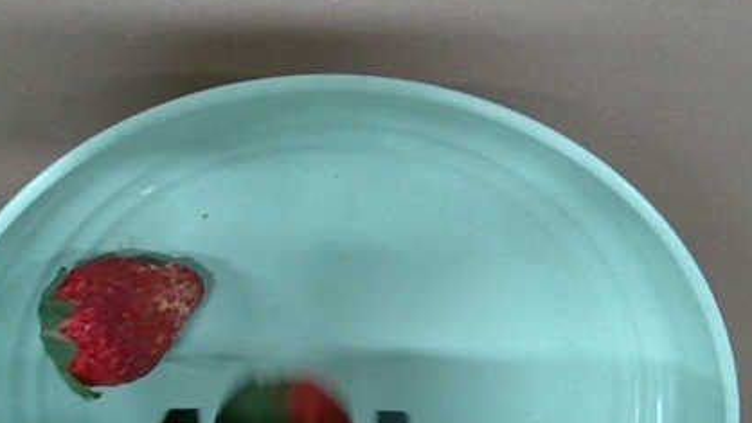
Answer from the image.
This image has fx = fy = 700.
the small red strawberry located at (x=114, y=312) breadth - 4 centimeters
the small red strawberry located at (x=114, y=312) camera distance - 15 centimeters
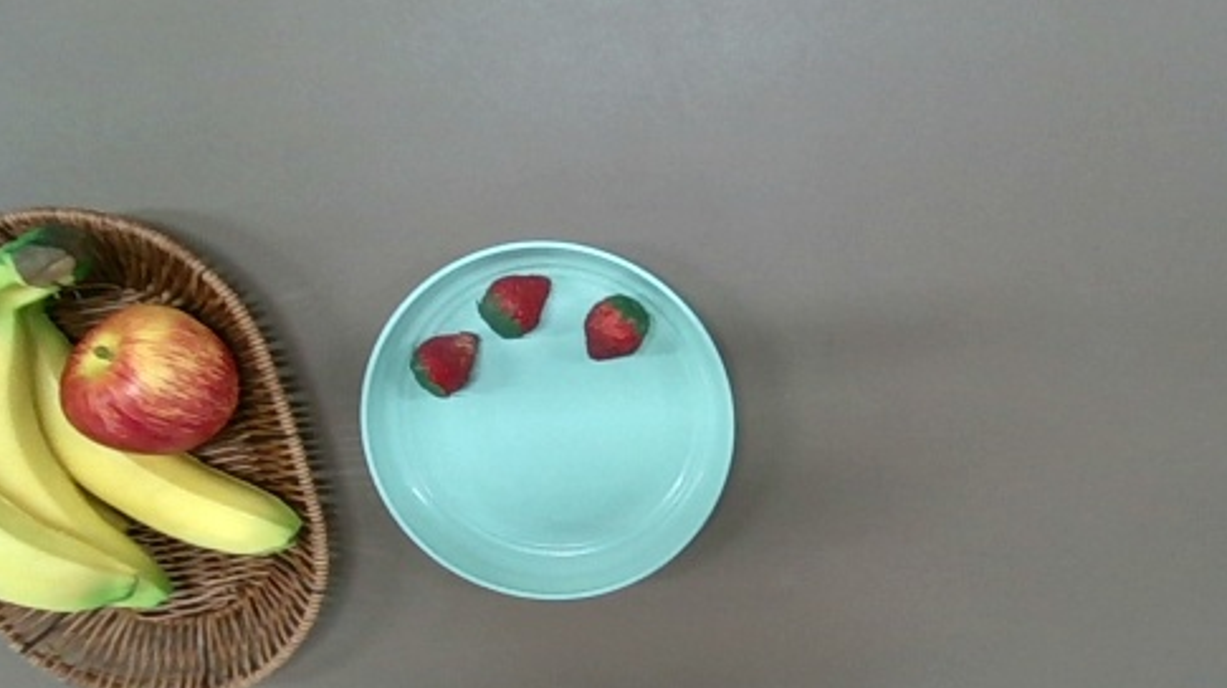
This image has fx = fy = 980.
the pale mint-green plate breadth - 20 centimeters
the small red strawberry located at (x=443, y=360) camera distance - 51 centimeters
